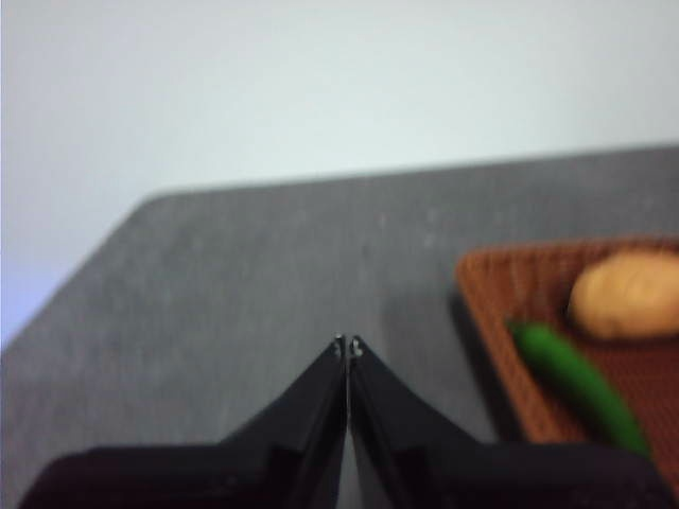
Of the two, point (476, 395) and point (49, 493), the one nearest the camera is point (49, 493).
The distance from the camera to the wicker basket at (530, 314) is 40.5 cm.
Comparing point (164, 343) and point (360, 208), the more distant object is point (360, 208).
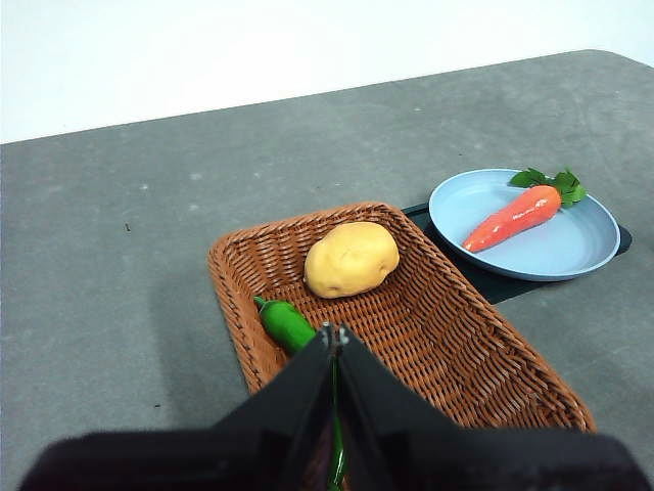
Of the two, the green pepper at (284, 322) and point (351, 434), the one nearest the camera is point (351, 434).
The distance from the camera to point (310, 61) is 80.9 cm.
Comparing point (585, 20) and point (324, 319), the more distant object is point (585, 20).
